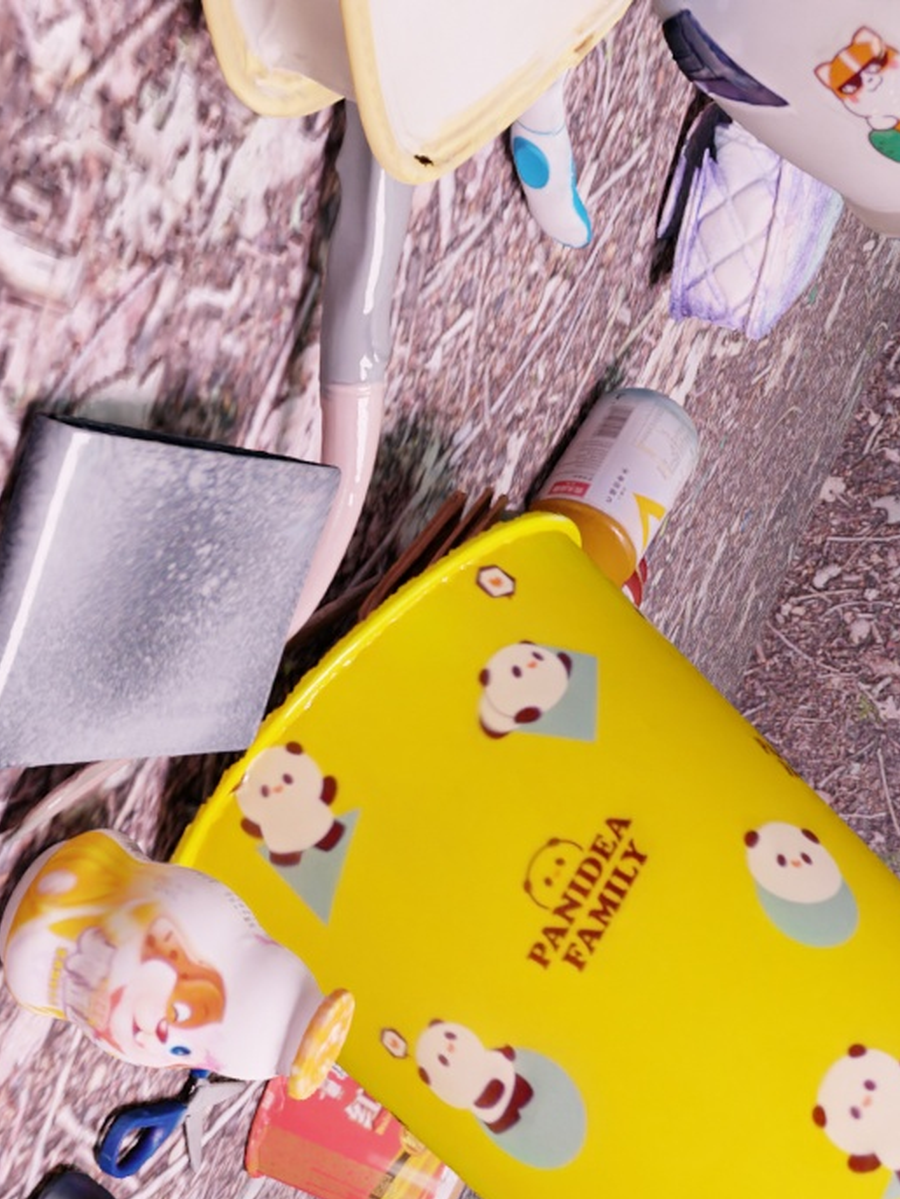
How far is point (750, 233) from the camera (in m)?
0.90
